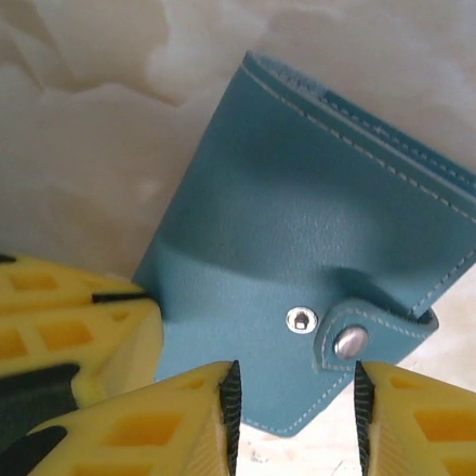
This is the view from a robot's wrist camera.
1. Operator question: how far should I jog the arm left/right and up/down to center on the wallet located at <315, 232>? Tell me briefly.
Slide 0.4cm to the right and 2.5cm up.
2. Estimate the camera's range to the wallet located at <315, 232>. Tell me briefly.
Around 10.4cm.
